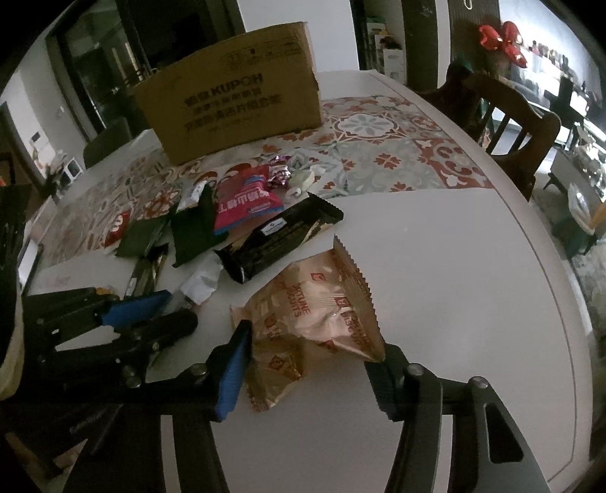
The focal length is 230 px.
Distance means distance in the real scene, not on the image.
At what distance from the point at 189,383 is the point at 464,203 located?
224 millimetres

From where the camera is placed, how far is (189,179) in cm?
26.2

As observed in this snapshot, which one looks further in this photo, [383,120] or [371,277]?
[383,120]

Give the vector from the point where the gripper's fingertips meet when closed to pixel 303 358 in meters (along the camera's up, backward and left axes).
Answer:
(-0.006, 0.033, 0.003)

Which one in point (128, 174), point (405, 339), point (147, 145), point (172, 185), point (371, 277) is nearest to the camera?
point (405, 339)

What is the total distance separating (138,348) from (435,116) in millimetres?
424

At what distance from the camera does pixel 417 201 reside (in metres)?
0.173

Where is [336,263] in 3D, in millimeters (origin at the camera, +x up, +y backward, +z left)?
(-1, -117, -15)

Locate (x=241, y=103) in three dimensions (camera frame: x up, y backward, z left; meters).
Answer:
(0.195, -0.233, 0.081)

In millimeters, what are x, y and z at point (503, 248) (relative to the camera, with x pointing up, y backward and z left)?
(10, -134, -154)

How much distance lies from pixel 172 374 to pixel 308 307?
110mm

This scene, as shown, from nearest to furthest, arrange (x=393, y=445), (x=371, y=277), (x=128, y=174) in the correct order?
(x=393, y=445)
(x=371, y=277)
(x=128, y=174)

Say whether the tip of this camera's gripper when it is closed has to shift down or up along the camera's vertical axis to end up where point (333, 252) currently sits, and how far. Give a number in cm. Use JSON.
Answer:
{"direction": "up", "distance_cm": 4.1}

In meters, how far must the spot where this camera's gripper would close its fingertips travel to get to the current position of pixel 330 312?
0.037

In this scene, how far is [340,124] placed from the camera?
0.272 m

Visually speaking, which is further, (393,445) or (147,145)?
(147,145)

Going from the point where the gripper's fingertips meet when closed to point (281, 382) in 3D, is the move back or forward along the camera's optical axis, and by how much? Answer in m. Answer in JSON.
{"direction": "back", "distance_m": 0.029}

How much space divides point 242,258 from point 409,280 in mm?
110

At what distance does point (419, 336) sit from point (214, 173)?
267mm

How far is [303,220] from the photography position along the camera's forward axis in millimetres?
166

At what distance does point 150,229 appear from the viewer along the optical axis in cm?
19.6

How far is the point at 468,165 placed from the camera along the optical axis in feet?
0.628

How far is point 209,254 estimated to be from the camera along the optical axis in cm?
17.7

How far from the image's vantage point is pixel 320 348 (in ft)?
0.296

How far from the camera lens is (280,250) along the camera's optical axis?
0.154 metres

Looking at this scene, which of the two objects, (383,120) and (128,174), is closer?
(383,120)

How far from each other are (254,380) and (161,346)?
0.057 meters
